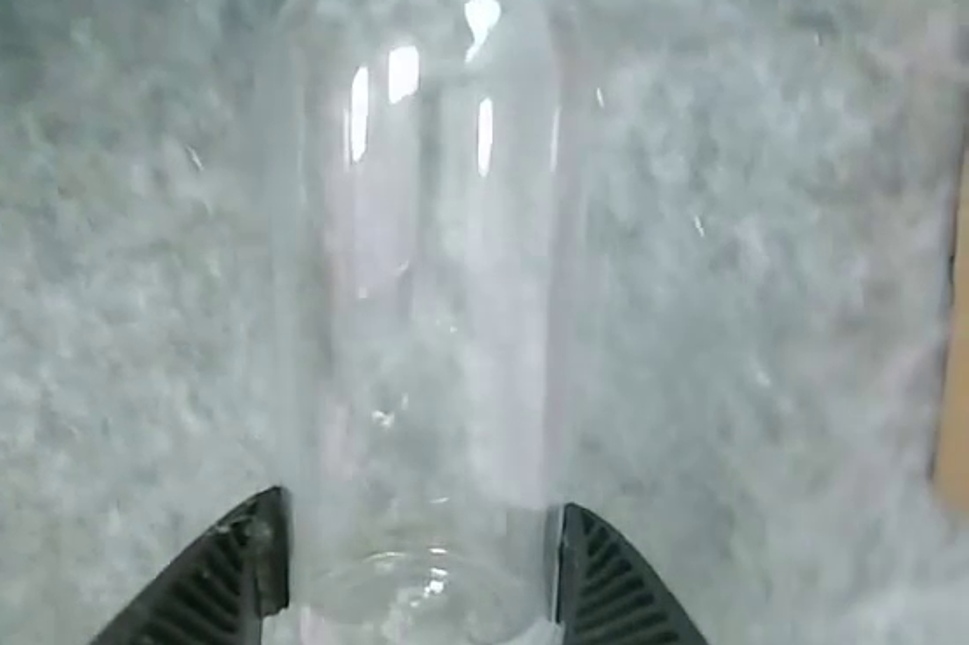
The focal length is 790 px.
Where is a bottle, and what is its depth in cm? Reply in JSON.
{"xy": [421, 111], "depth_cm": 13.3}
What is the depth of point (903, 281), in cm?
16.8
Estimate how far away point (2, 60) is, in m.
0.137
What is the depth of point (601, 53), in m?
0.145
